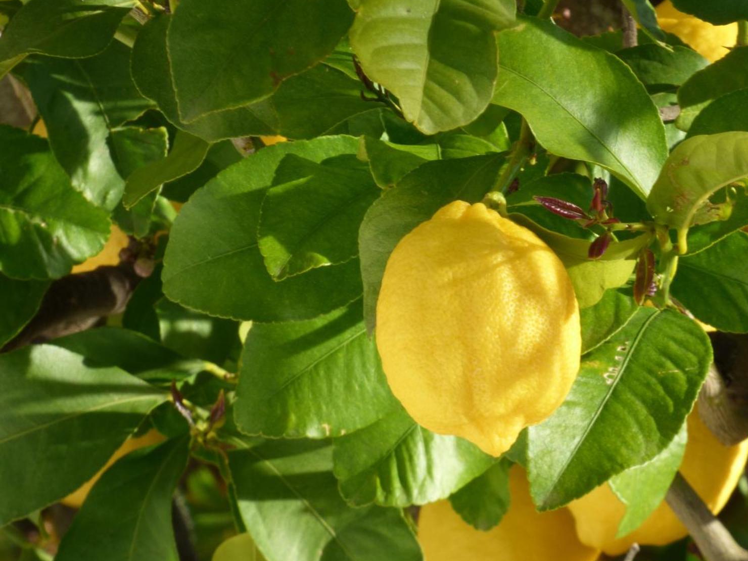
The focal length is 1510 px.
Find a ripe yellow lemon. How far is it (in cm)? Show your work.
Position in the image: (477, 326)
Endpoints: (451, 203), (501, 452)
Apparent size = sqrt((501 - 451)^2 + (452 - 203)^2) = 254 px
Physical size ≈ 8.5 cm
Depth = focal length * physical size / apparent size = 1510 * 8.5 / 254 = 50.5 cm
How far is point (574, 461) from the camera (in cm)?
55.2
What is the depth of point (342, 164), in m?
0.575
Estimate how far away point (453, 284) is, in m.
0.503
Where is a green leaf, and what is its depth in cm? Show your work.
Position in the image: (264, 116)
Endpoints: (132, 74), (383, 106)
Apparent size = sqrt((383 - 132)^2 + (106 - 74)^2) = 253 px
Physical size ≈ 10.1 cm
Depth = focal length * physical size / apparent size = 1510 * 10.1 / 253 = 60.3 cm
